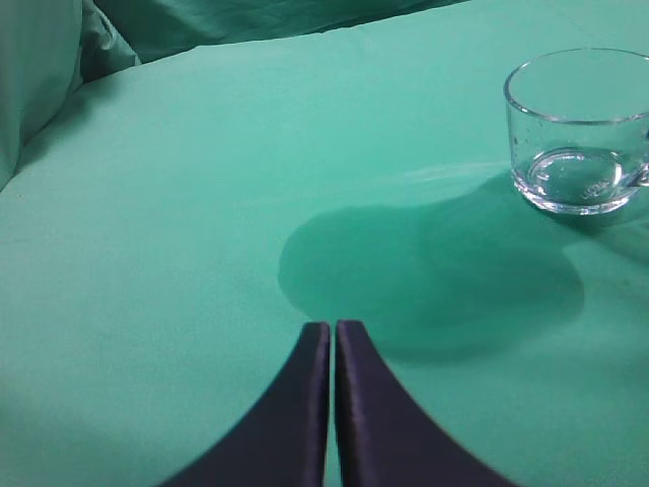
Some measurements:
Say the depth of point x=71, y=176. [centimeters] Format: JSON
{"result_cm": 47.1}

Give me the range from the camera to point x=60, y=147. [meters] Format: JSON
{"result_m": 0.513}

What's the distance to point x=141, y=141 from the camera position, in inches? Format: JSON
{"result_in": 19.6}

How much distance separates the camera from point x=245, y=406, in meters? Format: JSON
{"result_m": 0.255}

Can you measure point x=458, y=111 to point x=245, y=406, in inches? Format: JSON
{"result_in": 12.1}

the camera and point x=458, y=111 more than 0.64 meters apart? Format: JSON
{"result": false}

